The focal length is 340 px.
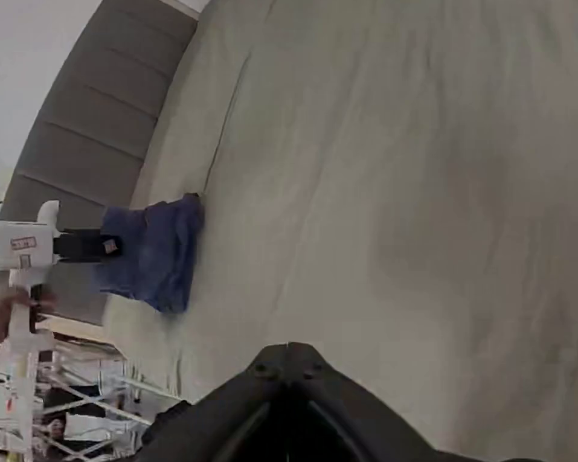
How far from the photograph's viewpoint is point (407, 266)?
0.721ft

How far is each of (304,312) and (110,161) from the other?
830 mm

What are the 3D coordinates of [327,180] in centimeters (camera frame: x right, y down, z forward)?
(3.4, -4.5, 30.4)

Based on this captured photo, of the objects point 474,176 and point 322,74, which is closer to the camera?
point 474,176

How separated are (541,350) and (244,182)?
0.358m

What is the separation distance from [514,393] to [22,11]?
1953mm

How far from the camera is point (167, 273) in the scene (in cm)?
45.7

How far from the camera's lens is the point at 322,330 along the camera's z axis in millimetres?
261

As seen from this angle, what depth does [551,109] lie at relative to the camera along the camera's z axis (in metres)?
0.161

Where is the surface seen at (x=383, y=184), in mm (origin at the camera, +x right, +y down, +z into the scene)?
(72, -35, 253)

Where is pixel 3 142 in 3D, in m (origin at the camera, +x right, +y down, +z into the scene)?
(-2.632, -0.770, 2.369)

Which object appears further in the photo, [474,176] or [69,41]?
[69,41]

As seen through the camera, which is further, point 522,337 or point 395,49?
point 395,49

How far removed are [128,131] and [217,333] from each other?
78.4 centimetres

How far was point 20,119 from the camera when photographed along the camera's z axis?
6.554 feet

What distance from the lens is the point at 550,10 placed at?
16.2 centimetres

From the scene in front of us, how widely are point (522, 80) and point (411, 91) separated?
94 mm

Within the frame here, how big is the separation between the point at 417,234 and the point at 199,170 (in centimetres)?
41.9

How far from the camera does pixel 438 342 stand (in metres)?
0.188

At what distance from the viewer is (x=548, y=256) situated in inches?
5.92

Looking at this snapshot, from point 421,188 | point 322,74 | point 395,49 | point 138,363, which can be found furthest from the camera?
point 138,363

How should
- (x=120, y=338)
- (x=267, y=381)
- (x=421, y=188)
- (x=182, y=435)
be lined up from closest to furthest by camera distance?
(x=182, y=435) < (x=267, y=381) < (x=421, y=188) < (x=120, y=338)

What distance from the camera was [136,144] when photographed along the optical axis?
93.1 cm
